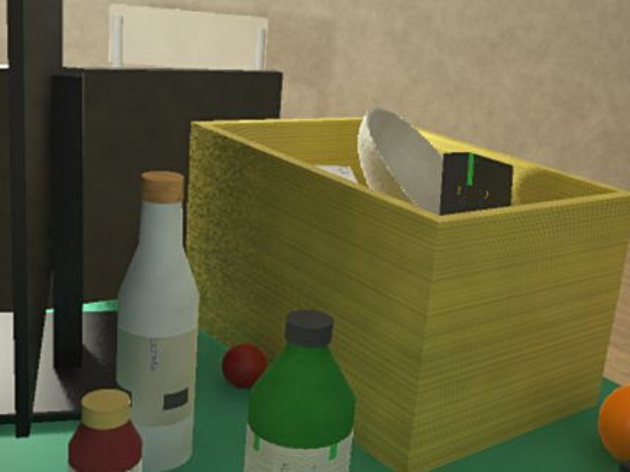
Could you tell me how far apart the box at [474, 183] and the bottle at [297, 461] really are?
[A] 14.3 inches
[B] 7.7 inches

[A]

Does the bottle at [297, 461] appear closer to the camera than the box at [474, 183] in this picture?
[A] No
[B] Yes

[B]

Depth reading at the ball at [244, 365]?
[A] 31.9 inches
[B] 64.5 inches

[A]

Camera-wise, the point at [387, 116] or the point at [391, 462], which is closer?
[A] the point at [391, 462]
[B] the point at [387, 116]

[A]

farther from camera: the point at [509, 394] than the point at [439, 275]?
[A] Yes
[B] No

[A]

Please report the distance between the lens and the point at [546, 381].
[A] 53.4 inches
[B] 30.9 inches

[B]

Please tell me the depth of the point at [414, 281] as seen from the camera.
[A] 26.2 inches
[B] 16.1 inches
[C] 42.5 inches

[A]

